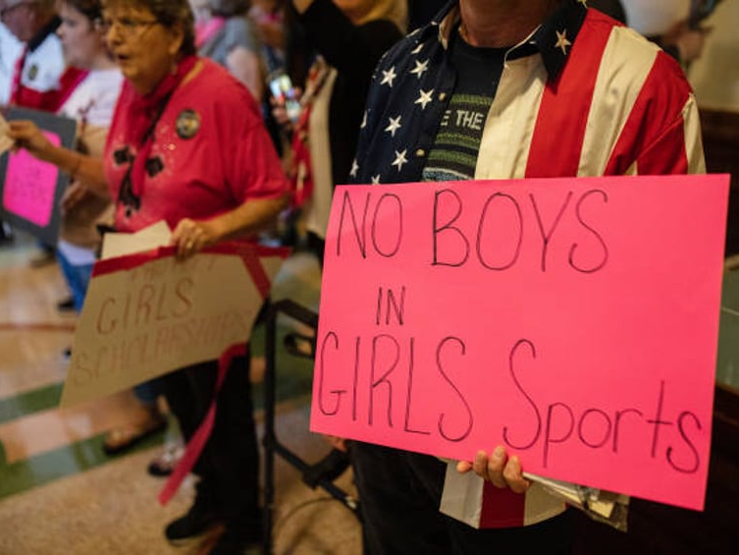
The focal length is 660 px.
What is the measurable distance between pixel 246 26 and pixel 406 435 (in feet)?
8.53

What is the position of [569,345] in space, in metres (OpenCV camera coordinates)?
(0.23, 0.08, 0.75)

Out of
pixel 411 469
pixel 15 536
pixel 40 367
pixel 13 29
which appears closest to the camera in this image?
pixel 411 469

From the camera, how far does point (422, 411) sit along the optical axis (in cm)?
84

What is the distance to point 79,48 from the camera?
6.88 feet

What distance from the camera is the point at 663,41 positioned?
7.23 feet

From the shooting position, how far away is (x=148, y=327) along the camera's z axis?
1.51 meters

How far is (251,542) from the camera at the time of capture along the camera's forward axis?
192cm

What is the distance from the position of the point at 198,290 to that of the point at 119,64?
0.57 metres

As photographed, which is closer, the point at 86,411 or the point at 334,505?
the point at 334,505

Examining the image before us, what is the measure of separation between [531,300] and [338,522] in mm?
1481

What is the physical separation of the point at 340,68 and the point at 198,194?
53 cm

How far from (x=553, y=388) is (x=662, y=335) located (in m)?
0.14

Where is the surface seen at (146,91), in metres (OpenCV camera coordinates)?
(-0.54, -0.45, 1.61)

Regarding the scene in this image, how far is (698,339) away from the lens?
677 millimetres

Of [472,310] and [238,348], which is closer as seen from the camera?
[472,310]

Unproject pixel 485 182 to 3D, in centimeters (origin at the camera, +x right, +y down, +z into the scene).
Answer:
(14, -11, 79)

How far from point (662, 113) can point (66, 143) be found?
1.81 m

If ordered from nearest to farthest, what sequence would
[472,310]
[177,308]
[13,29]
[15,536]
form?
1. [472,310]
2. [177,308]
3. [15,536]
4. [13,29]

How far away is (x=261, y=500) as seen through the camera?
6.80ft

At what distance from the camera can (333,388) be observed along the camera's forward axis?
0.90m

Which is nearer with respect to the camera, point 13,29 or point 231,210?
point 231,210

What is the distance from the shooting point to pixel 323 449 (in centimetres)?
239
